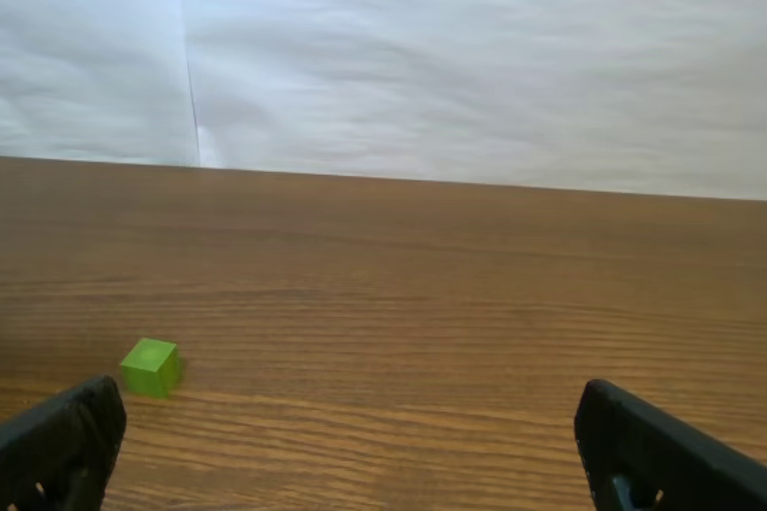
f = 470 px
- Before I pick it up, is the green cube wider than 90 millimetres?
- no
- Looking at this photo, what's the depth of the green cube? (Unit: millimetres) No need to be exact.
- 295 millimetres
